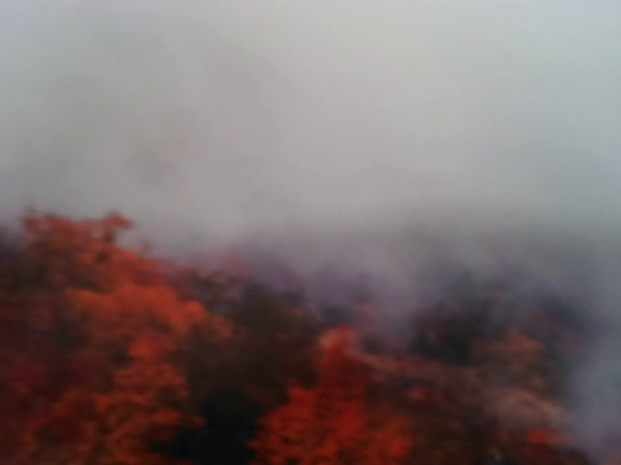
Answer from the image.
| the point at (515, 139) distance to camera (centimeters) | 10.1 |
| spatial distance the point at (230, 449) to the point at (476, 208) (centimeters) | 7.8 |
| measured depth of the point at (230, 449) (centimeters) | 10.9 |
| Distance (the point at (390, 305), the point at (515, 139)) (centimeters) | 4.5 |
